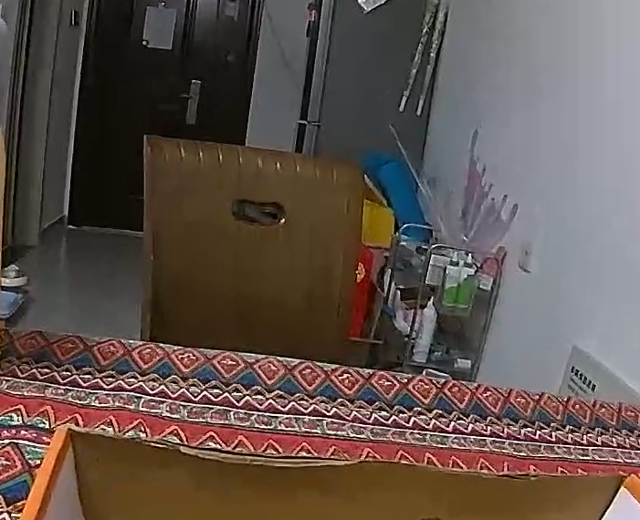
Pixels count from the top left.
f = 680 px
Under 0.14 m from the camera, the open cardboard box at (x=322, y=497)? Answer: No
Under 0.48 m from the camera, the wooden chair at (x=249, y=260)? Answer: No
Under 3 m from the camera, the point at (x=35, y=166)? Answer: No
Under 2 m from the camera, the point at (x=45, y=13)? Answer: No
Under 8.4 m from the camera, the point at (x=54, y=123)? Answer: Yes
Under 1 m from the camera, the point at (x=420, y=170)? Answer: No
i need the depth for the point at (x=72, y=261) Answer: From where the picture was taken, the point at (x=72, y=261) is about 3.69 m away.
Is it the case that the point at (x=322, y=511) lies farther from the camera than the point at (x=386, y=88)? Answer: No
